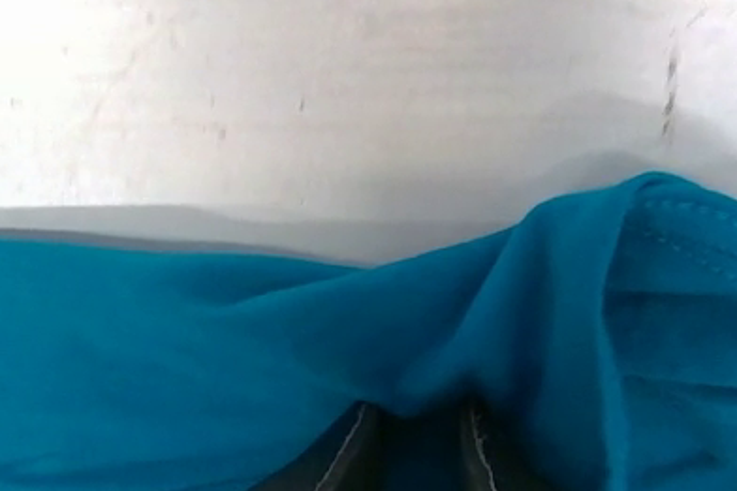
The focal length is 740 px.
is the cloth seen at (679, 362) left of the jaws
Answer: no
